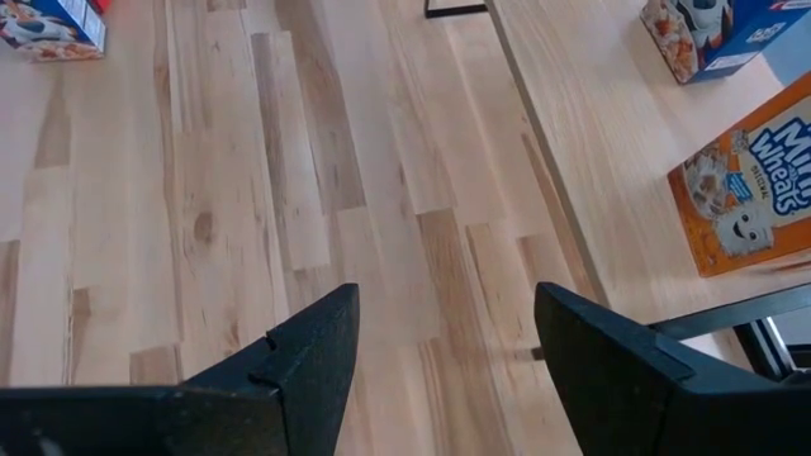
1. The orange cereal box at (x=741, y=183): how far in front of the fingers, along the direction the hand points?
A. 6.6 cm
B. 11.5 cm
B
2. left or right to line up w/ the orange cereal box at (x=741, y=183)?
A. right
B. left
A
